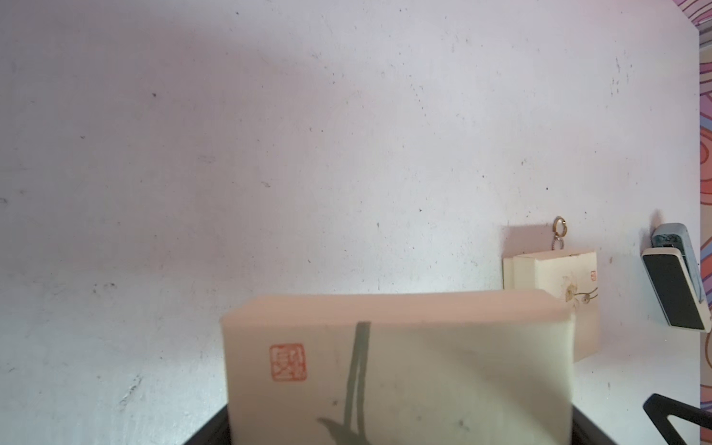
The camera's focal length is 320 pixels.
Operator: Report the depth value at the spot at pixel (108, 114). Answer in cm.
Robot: 15.5 cm or so.
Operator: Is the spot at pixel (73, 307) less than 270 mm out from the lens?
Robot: Yep
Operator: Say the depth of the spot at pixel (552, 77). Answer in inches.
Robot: About 11.8 in from the camera.
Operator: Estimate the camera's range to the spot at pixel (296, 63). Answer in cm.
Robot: That's 19.0 cm.
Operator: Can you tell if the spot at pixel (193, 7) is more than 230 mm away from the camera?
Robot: Nope
